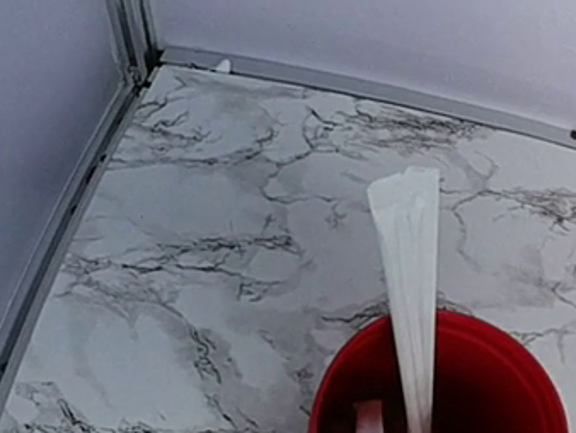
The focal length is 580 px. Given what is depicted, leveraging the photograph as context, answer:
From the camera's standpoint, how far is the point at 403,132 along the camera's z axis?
1.584 feet

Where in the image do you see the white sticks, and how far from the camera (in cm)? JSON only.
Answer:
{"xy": [411, 283], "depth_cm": 20.6}

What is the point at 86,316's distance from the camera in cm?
39.0

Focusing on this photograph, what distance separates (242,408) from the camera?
0.355m

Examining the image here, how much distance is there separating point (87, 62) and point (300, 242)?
26.2 centimetres

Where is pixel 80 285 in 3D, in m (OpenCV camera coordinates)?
(-0.152, 0.048, 0.403)

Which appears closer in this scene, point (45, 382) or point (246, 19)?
point (45, 382)

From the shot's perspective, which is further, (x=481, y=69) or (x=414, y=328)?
(x=481, y=69)

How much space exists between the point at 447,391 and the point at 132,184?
29.7cm

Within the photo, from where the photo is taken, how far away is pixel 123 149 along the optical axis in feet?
1.549

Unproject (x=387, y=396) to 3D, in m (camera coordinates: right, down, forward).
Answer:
(0.047, 0.085, 0.262)

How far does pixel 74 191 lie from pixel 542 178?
0.416m

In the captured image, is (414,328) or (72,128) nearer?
(414,328)

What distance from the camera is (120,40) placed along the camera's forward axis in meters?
0.533

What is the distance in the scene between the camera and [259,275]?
0.407m

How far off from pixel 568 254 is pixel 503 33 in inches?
7.63

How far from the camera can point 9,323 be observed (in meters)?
0.434

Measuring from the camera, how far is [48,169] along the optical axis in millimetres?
473
